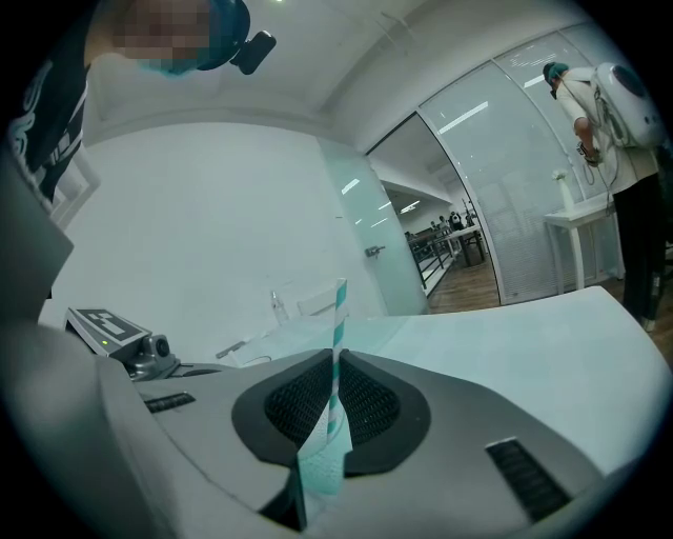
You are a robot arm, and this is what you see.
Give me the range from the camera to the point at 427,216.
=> 301 cm
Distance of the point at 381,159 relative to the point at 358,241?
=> 164 cm
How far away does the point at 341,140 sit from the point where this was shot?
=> 206 cm
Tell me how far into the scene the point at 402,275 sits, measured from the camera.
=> 160 cm
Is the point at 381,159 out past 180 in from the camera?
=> No
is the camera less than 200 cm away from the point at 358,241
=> Yes
